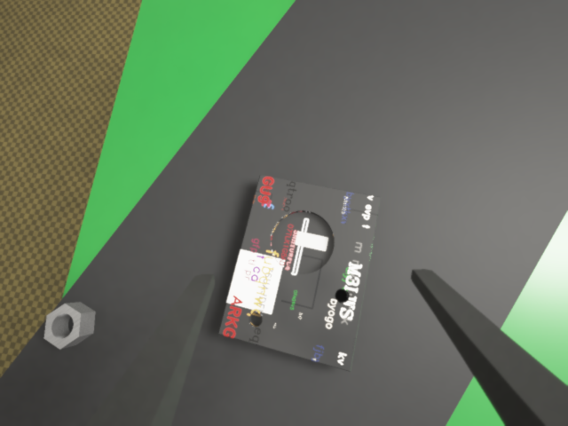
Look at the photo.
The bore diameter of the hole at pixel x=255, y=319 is 9mm.
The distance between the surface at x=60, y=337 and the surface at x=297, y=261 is 170mm.
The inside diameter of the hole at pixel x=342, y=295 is 9mm.
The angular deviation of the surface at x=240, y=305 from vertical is 90°.
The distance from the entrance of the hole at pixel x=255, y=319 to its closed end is 6mm.
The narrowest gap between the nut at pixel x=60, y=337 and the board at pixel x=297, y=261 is 97mm.
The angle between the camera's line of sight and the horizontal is 76°.
